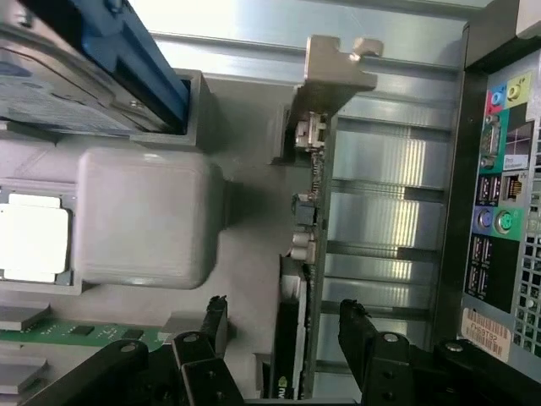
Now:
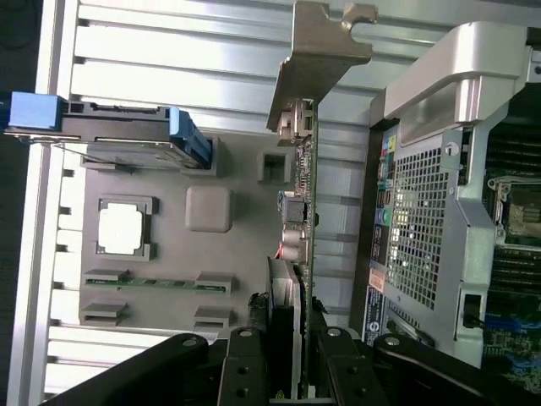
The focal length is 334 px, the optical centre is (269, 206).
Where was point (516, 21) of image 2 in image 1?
out of view
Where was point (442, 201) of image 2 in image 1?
out of view
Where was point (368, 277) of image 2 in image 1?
[460, 322]
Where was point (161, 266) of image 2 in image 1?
[104, 301]
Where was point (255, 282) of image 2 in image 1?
[264, 327]
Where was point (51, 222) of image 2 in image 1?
out of view
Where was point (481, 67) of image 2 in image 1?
out of view
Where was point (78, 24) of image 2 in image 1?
out of view
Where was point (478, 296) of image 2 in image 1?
out of view
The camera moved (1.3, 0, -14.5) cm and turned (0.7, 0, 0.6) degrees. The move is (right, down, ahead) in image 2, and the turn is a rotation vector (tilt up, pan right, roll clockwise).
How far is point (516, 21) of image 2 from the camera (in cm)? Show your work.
In image 1: out of view, so can't triangulate
Depth ≈ 36.1 cm
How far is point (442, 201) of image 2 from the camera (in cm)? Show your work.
In image 1: out of view, so can't triangulate
Depth ≈ 22.1 cm
